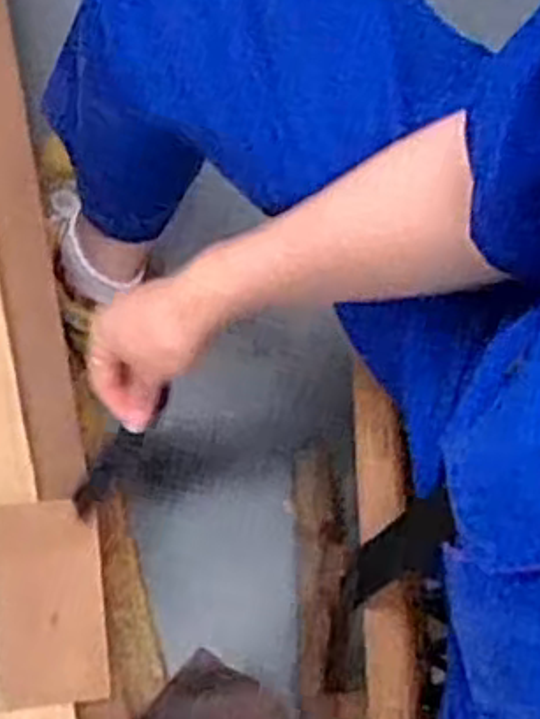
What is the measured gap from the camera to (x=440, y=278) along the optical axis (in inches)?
20.43

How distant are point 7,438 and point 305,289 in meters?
0.271

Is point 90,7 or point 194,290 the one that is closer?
point 194,290

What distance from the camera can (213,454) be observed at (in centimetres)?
91.0

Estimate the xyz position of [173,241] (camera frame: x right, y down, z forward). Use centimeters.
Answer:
(-8.0, -9.7, 86.2)

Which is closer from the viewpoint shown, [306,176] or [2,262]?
[306,176]

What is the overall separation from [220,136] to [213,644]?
43.2cm

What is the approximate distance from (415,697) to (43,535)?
262 millimetres

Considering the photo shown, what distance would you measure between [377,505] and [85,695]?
0.229 meters

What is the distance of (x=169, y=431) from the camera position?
90.1 centimetres

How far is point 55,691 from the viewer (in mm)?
666

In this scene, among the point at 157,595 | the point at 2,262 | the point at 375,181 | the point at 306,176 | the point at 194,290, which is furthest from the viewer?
the point at 157,595

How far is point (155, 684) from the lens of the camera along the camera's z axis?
0.861m

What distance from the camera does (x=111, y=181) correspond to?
2.491 feet

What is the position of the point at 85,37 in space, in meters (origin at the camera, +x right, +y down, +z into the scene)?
(-0.121, -0.212, 0.676)

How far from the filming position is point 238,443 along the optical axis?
911 millimetres

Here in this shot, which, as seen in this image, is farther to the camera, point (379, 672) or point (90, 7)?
point (90, 7)

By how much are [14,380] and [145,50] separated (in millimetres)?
248

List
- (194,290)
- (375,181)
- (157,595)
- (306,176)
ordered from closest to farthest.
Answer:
1. (375,181)
2. (194,290)
3. (306,176)
4. (157,595)

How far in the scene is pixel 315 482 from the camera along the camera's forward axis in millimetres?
912

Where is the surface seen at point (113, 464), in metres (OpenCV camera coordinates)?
(-0.133, 0.090, 0.890)

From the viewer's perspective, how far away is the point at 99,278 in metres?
0.865

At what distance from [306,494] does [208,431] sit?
0.100m
